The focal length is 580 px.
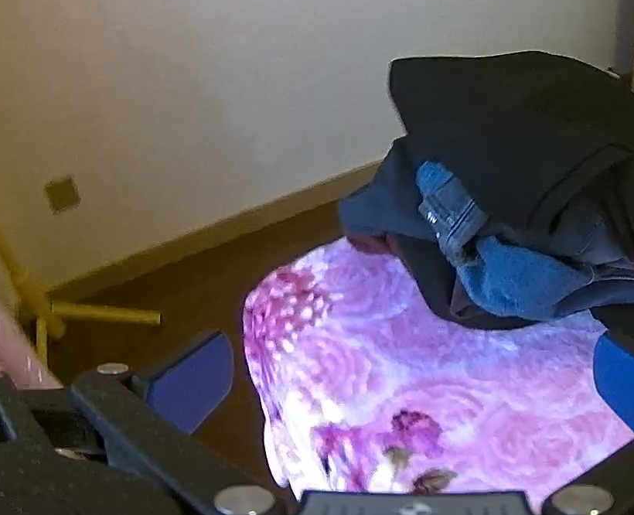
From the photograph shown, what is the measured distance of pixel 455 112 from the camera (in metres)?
0.53

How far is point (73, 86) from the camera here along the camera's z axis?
138.5cm

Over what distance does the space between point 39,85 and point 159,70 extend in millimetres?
338

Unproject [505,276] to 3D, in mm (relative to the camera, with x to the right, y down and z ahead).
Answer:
(178, 19, 527)

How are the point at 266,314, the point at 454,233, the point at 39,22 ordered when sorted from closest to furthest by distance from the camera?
1. the point at 454,233
2. the point at 266,314
3. the point at 39,22

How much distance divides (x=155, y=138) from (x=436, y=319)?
3.705 feet

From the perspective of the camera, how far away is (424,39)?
1.68m

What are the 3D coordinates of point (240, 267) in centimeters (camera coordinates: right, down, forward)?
(-23.5, 3.1, 174.0)

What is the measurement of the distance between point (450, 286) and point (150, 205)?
1221mm

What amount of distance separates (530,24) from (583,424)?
163.5cm

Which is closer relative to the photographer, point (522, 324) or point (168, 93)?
point (522, 324)

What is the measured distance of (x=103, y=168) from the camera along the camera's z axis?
5.084 ft

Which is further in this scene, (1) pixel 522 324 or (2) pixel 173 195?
(2) pixel 173 195

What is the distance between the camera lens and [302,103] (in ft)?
5.46

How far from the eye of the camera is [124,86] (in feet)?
4.73

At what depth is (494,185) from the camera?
46.2 cm

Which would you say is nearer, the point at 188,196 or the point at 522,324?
the point at 522,324

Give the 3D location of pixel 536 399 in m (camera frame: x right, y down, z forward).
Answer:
(0.238, 0.162, 0.593)

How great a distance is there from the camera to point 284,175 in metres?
1.79

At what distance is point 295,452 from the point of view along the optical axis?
0.68m

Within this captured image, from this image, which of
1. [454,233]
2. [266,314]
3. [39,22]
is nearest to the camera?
[454,233]

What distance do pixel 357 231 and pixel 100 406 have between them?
68.0cm

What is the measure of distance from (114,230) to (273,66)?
2.226 ft
